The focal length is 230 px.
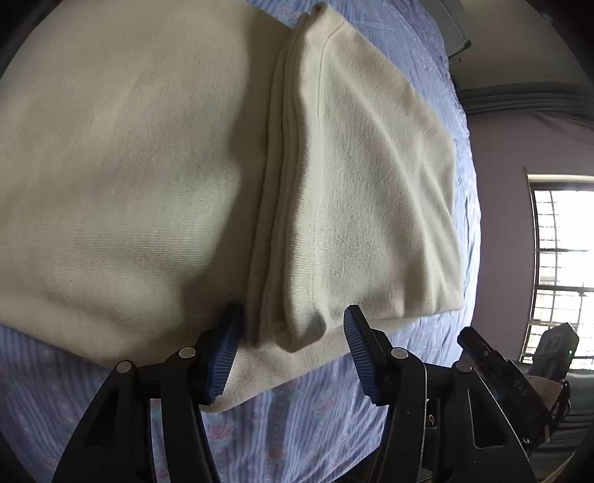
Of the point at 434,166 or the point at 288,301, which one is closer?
the point at 288,301

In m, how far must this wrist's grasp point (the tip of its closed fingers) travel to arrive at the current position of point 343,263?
0.040

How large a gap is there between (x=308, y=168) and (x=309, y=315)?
6.8cm

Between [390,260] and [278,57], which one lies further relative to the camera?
[390,260]

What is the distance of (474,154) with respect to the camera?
127.8 cm

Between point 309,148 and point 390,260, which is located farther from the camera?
point 390,260

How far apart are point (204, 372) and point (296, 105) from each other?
0.394 ft

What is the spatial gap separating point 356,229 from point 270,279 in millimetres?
64

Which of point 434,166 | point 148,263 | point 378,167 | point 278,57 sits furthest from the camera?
point 434,166

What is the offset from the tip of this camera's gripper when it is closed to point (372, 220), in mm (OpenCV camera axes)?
(51, -55, 10)

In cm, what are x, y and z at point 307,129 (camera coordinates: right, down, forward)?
(0.6, -5.8, 9.7)

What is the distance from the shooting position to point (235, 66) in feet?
0.275

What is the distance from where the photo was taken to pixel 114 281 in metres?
0.067

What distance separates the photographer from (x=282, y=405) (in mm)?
128

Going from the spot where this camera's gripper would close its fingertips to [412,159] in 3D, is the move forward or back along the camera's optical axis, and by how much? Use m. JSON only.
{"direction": "forward", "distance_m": 0.045}

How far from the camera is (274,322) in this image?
0.333 ft

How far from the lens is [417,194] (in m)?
0.177

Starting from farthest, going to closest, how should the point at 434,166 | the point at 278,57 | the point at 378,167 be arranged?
the point at 434,166, the point at 378,167, the point at 278,57

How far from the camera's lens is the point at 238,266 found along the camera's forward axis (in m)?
0.102

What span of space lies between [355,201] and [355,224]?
1.4 centimetres

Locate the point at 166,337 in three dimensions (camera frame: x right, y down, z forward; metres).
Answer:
(-0.057, 0.038, 0.085)

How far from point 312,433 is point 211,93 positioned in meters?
0.242

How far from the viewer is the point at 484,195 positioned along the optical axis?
122.5cm

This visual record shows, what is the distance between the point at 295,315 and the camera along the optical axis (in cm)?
9.9

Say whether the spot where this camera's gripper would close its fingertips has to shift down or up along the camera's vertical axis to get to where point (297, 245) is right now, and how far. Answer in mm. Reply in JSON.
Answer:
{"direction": "up", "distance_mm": 38}

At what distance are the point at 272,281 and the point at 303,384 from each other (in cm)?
8.7

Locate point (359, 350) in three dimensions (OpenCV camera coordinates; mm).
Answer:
(27, 41, 88)
